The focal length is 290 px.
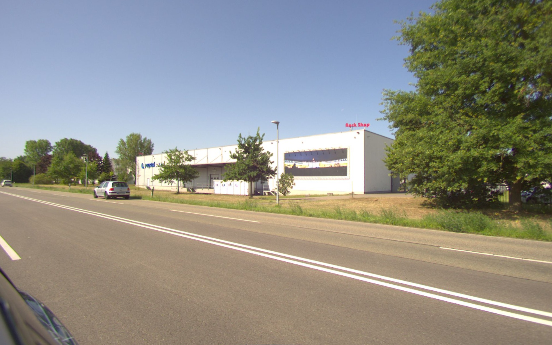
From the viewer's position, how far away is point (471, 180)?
1488cm

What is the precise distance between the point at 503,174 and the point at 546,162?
3.12 metres

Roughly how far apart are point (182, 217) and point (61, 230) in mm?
4099

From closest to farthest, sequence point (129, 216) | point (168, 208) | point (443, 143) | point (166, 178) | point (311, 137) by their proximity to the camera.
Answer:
point (129, 216) → point (443, 143) → point (168, 208) → point (166, 178) → point (311, 137)

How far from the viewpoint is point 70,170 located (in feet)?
234

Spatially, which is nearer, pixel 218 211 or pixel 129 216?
pixel 129 216

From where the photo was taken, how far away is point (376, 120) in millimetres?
19746

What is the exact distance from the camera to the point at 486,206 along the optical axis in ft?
59.9

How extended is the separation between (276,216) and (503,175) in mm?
11607

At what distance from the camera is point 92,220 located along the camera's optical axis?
10074 mm

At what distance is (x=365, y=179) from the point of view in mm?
38866

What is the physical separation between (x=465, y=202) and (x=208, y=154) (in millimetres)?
51096

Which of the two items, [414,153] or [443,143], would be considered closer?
[443,143]

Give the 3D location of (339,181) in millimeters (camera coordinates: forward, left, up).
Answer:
(40869, -9643, -1423)

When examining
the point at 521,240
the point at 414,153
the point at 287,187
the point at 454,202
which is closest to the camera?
the point at 521,240

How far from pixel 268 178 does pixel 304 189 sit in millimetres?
18162

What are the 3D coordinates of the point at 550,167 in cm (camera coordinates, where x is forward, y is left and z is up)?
(1134, -1103, 17)

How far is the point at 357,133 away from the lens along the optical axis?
1546 inches

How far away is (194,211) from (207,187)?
44.3 meters

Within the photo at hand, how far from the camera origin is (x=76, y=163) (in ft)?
234

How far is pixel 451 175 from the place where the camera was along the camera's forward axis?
12.6m

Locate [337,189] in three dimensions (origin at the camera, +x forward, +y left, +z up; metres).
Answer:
(41.04, -9.44, -2.57)
